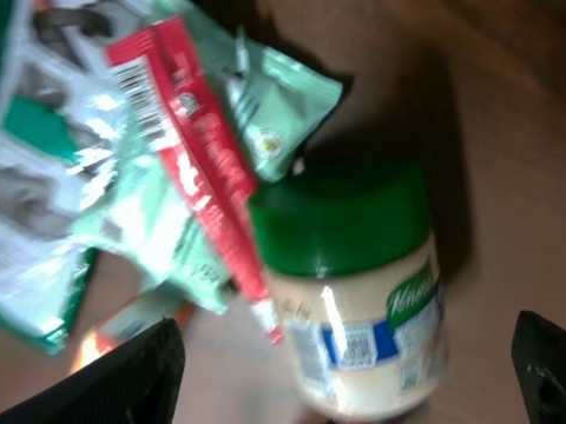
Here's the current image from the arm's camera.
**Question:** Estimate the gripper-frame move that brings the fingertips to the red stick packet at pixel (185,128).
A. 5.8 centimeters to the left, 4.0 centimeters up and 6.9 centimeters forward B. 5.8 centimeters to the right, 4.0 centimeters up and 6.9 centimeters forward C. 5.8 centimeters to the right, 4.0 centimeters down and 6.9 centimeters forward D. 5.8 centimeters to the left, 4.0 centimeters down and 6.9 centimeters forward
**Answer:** A

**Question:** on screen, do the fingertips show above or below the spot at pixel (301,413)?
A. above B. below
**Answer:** A

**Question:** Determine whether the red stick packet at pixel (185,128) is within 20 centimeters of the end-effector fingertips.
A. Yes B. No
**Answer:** A

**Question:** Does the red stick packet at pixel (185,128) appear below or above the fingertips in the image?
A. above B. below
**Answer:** A

